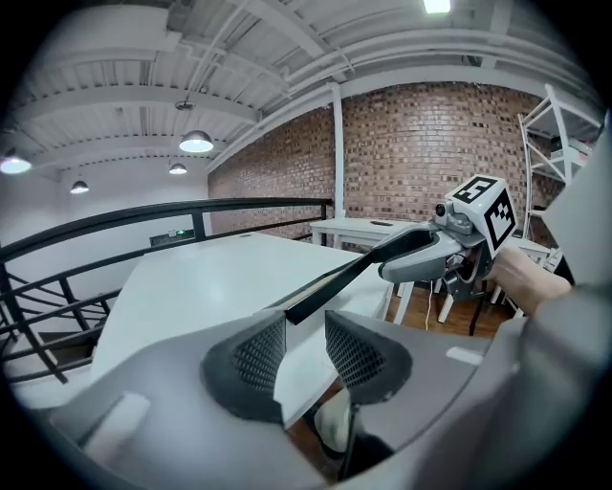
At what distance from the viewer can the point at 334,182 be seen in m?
1.897

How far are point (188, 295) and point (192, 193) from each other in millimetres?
6220

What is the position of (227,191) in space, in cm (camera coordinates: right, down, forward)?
(-238.2, -146.0, 392.2)

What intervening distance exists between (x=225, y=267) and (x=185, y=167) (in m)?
4.896

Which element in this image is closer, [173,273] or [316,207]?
[173,273]

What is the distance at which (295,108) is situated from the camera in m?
1.944

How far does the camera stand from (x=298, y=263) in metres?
0.382

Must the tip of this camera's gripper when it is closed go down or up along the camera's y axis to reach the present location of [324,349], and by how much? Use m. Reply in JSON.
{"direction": "down", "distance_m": 0.071}

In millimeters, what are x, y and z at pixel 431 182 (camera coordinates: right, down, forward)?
(1313, -605, 1162)

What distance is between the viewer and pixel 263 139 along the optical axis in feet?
8.459

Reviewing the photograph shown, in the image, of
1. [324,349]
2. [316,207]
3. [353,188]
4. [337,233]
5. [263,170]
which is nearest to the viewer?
[324,349]

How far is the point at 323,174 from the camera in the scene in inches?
77.34

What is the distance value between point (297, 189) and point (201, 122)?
3.005m

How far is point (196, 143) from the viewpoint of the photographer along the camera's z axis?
5.089ft

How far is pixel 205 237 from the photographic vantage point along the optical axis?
0.777 metres

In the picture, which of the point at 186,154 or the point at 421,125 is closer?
the point at 421,125

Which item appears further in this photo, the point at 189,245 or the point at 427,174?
the point at 427,174

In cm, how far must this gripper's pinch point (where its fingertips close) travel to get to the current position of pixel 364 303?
13.8

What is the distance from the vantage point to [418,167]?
121.3 cm

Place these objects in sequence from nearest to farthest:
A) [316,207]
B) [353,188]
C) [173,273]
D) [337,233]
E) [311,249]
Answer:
1. [173,273]
2. [311,249]
3. [337,233]
4. [353,188]
5. [316,207]

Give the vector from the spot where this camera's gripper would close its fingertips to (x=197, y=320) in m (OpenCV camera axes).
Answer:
(-0.171, 0.067, 0.060)

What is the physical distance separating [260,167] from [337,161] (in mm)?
1807

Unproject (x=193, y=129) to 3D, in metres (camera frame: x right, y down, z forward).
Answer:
(-2.835, -2.794, 2.533)

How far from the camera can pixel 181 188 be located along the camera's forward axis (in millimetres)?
4125

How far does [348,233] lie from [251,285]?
841 millimetres

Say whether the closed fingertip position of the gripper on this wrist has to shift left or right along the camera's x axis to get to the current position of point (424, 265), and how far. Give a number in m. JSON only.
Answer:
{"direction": "right", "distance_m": 0.118}

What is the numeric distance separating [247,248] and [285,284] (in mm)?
321
